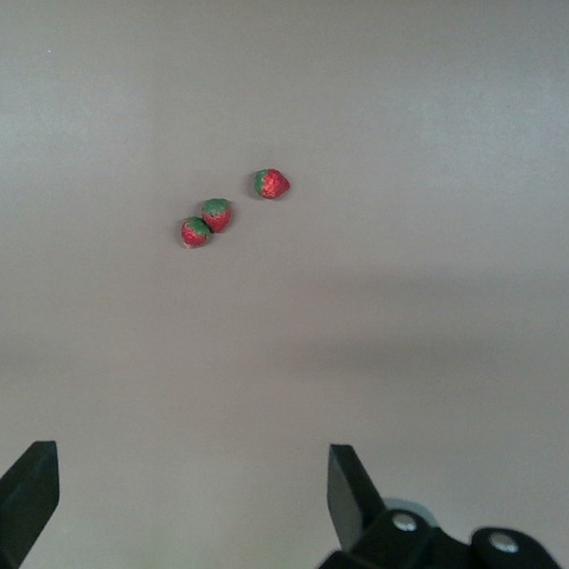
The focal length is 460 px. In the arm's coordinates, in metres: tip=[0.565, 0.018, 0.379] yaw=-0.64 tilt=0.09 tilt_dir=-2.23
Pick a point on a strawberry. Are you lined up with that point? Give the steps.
Strawberry: at (216, 210)
Where the gripper would land: (216, 271)
Offset right in the image ≈ 0.002 m
Offset up in the image ≈ 0.071 m
Image right, in the arm's axes = (cos(yaw), sin(yaw)) = (cos(-0.64), sin(-0.64)) = (0.802, -0.597)
Image up, in the arm's axes = (-sin(yaw), cos(yaw)) = (0.597, 0.802)
Move = offset right × image right + offset up × image up = 0.002 × (0.802, -0.597) + 0.071 × (0.597, 0.802) = (0.044, 0.056) m
New position = tip + move = (0.565, 0.018) + (0.044, 0.056) = (0.609, 0.074) m
Length of the move = √(0.044² + 0.056²) = 0.071 m
Lined up (within 0.02 m)? 0.071 ≥ 0.02, so no
